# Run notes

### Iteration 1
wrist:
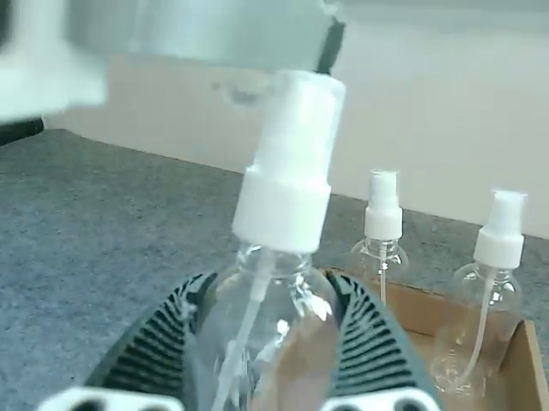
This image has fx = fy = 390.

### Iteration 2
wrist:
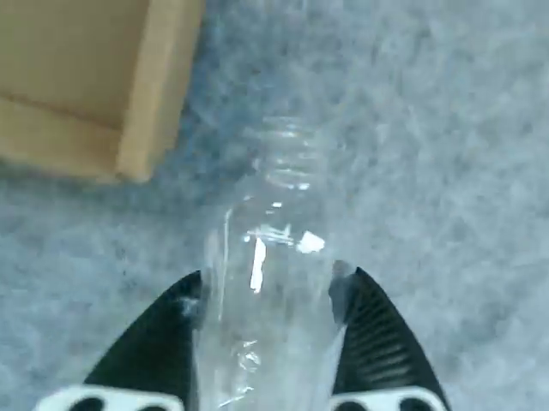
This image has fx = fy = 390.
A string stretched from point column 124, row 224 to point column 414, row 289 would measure 4in.
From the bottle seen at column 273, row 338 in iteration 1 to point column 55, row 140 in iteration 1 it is 28in.
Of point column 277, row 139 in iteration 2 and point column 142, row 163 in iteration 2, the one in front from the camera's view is point column 142, row 163 in iteration 2.
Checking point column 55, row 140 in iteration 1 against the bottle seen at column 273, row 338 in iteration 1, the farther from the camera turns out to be point column 55, row 140 in iteration 1.
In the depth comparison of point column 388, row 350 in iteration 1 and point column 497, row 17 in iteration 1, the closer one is point column 388, row 350 in iteration 1.
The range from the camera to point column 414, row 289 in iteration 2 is 6in.
